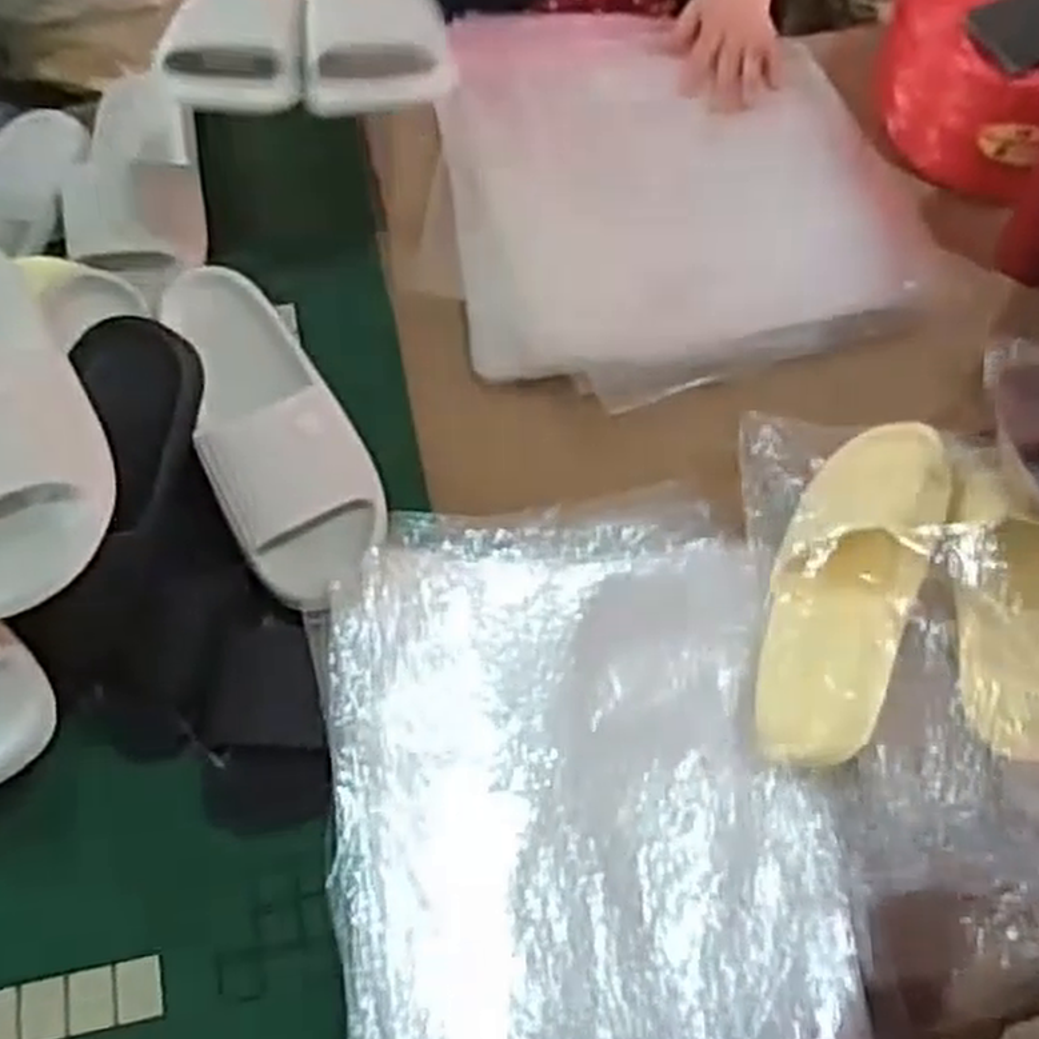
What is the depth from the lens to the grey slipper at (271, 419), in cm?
73.8
